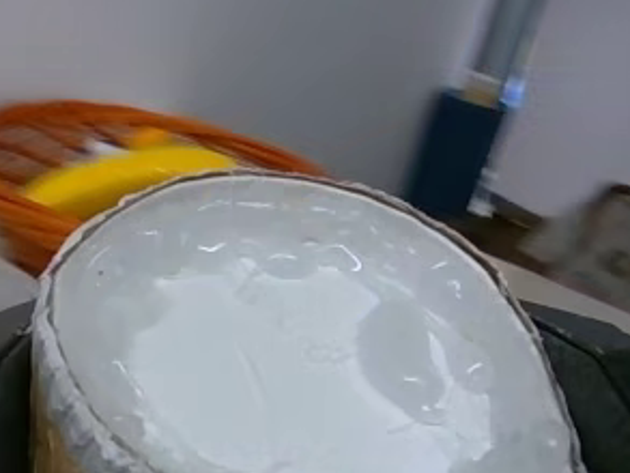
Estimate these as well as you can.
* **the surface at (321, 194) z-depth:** 10.0 centimeters.
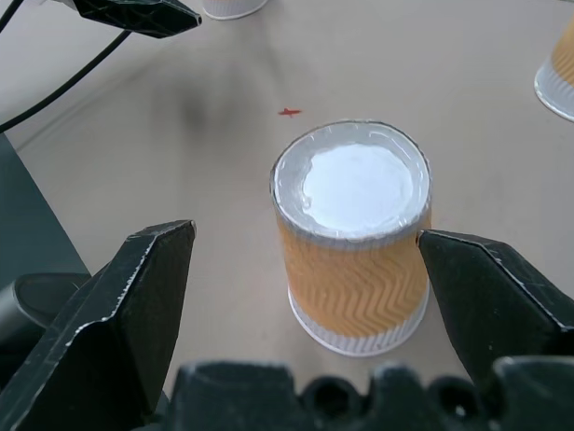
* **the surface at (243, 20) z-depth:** 36.5 centimeters.
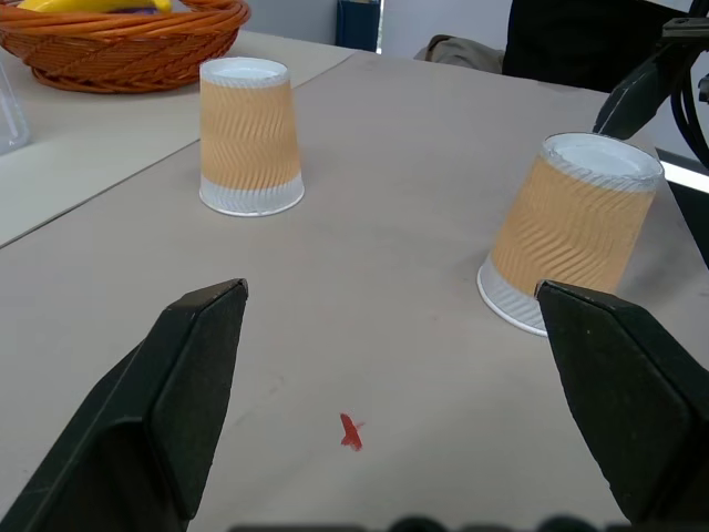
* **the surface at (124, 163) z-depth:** 33.8 centimeters.
